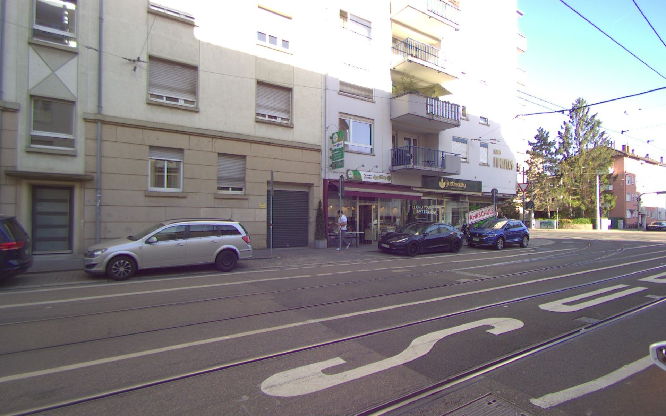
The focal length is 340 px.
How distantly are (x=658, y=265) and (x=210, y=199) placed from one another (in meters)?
15.4

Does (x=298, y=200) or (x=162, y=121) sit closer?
(x=162, y=121)

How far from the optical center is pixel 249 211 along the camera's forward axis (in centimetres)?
1467

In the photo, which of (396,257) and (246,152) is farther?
(246,152)

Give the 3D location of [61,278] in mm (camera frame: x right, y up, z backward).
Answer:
(-6821, -1618, -8488)

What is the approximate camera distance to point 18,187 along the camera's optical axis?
34.9 ft

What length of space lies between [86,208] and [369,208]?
12705 millimetres

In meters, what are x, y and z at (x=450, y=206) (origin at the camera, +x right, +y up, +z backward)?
(8.44, 0.26, -25.04)

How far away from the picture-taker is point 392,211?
20344 mm

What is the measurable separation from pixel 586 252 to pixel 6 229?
19129 mm

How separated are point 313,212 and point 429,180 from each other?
847 cm

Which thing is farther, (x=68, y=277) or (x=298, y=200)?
(x=298, y=200)

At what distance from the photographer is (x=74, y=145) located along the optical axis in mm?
11407

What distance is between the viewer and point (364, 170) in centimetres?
1813

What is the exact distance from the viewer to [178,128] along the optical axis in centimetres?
1308

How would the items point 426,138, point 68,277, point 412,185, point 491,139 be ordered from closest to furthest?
point 68,277
point 412,185
point 426,138
point 491,139

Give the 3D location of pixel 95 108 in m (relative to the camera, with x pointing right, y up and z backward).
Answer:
(-8.17, 3.33, -11.61)

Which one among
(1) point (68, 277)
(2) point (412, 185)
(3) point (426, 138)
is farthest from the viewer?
(3) point (426, 138)

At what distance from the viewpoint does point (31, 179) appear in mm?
10771

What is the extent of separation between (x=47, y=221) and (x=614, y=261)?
1888 cm

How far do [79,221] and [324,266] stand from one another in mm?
8421

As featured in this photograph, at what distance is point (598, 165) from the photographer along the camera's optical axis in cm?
5213

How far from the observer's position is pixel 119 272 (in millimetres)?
8807
